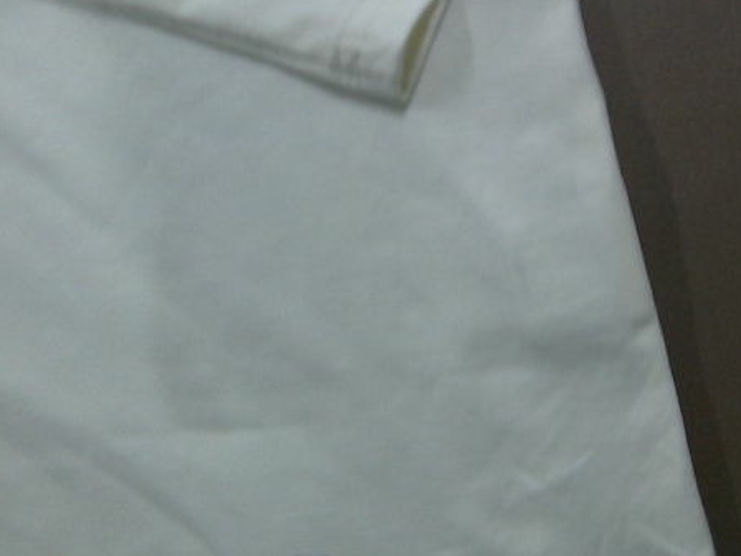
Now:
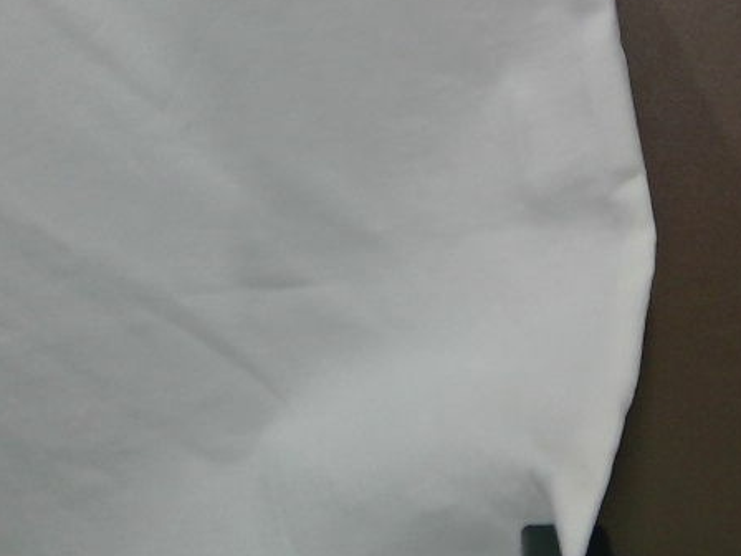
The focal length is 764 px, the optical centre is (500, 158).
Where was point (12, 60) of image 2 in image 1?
out of view
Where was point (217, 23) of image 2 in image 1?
[173, 141]
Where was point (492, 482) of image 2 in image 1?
out of view
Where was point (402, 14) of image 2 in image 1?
[377, 136]
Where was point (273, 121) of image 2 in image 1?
[231, 249]
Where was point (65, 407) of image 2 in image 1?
out of view
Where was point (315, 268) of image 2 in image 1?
[272, 414]
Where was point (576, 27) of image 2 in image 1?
[563, 155]
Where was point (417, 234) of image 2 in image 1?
[389, 376]
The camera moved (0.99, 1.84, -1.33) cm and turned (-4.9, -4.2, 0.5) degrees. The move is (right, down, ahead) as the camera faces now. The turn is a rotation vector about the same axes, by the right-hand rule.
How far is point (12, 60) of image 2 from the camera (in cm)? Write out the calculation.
In image 1: out of view, so can't triangulate
Estimated depth ≈ 24.5 cm
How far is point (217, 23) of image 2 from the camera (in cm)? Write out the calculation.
In image 1: (173, 141)
Lens distortion: small
Without the rotation = (173, 141) rotated by (4.9, 4.2, -0.5) degrees = (235, 79)
Parallax in y = 79 - 23 = 56 px
Pixels from centre = 79 - 158 = -79 px
Depth = (focal length × move down - pixels from centre × move ahead) / parallax = (764 × 1.84 - (-79) × (-1.33)) / 56 = (1405.76 - 105.07) / 56 = 1300.69 / 56 = 23.2 cm
